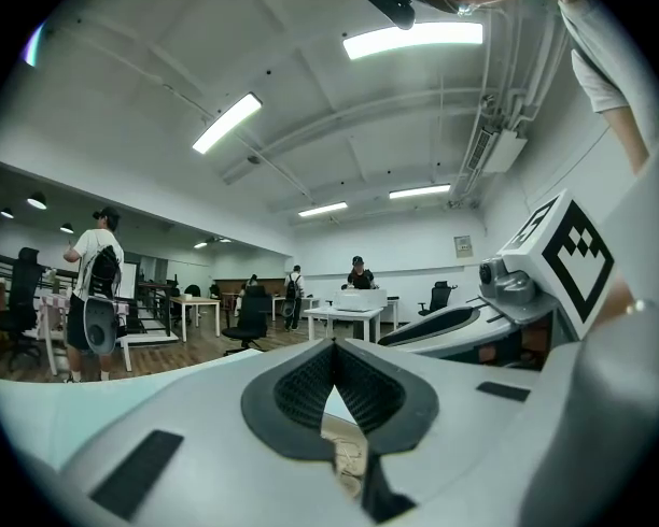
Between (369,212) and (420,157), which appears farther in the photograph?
(369,212)

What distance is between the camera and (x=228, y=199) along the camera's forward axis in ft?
10.213

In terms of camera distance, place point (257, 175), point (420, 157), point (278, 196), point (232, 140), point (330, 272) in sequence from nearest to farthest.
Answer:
point (232, 140) → point (420, 157) → point (257, 175) → point (278, 196) → point (330, 272)

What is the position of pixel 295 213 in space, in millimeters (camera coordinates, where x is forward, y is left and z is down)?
(4698, 1021, -1509)

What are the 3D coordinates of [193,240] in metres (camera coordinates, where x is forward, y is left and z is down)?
(4.623, 4.712, -0.784)

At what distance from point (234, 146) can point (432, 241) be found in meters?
4.801

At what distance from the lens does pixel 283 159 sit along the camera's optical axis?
2.732 m

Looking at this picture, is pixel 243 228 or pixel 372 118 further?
pixel 243 228

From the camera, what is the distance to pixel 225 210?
3.062 m

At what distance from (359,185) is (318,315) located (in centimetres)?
293.2

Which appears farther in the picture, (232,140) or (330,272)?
(330,272)

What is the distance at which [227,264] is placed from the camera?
18.907ft

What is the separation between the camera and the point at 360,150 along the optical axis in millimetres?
2514

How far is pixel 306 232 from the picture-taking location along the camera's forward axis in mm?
5012

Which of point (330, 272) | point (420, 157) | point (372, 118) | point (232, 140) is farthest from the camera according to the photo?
point (330, 272)

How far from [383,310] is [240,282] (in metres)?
4.787

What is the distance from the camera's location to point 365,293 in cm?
181.4

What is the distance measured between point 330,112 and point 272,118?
34.39 inches

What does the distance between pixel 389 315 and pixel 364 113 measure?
4.166m

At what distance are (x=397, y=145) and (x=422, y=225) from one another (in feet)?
7.161

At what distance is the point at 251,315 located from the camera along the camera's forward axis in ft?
6.906

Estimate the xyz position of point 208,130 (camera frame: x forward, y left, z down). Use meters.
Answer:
(1.278, 1.398, -1.528)

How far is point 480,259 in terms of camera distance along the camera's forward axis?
3209mm
